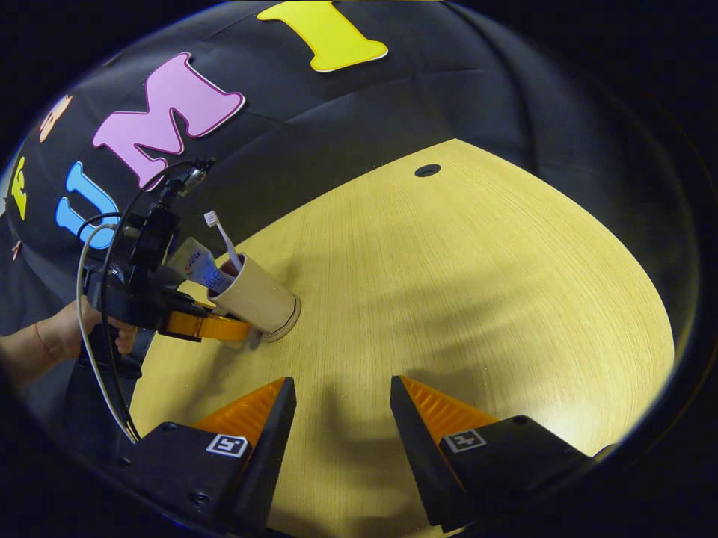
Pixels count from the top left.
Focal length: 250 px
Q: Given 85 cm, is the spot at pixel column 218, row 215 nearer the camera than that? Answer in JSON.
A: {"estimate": true}
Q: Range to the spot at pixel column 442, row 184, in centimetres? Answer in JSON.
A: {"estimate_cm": 36.1}
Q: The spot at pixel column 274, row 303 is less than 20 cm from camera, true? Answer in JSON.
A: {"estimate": false}
